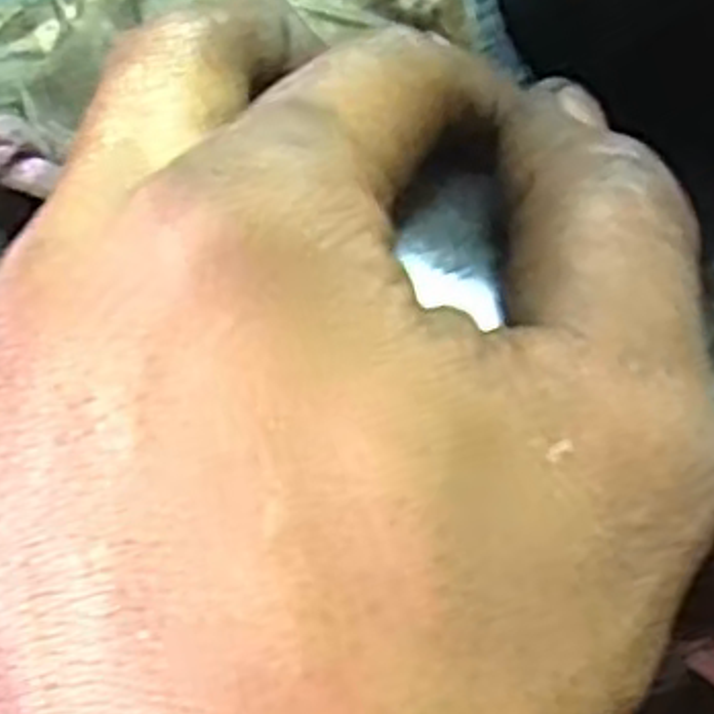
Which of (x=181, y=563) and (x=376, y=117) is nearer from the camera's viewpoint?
(x=181, y=563)

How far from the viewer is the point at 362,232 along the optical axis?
0.448 ft

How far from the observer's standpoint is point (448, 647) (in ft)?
0.40

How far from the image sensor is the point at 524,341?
0.447 ft

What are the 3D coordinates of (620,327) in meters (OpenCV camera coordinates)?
(0.029, -0.003, 0.137)

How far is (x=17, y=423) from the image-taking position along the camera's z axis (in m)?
0.14

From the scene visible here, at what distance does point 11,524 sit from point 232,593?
0.108 ft

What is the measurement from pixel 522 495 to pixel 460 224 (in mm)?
58

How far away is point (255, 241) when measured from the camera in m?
0.13

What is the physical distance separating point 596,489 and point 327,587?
0.099ft

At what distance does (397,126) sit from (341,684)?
7.1 centimetres

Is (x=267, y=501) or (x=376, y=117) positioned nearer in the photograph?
(x=267, y=501)

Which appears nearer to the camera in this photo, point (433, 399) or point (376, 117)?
point (433, 399)

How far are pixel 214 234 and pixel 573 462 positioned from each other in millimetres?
45

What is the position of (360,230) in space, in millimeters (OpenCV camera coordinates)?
(0, -14, 137)

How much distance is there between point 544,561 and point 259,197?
4.9 centimetres

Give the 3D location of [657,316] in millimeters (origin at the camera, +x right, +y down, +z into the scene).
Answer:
(34, -5, 139)

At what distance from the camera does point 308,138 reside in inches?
5.41

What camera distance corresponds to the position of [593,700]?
13.2 cm

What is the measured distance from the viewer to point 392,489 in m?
0.12

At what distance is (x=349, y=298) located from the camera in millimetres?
131
